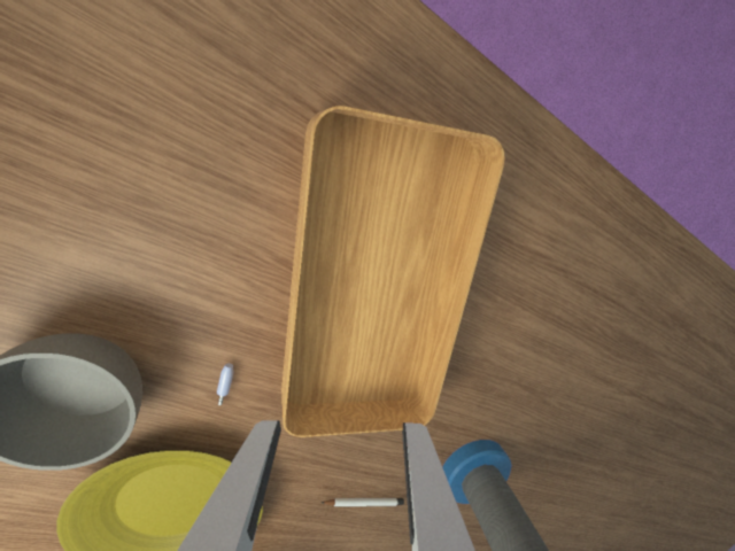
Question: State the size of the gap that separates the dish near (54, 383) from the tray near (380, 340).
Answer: approximately 10.9 cm

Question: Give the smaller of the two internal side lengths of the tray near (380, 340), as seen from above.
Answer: approximately 14.1 cm

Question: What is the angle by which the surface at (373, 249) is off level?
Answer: approximately 0°

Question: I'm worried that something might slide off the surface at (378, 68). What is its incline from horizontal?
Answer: approximately 0°

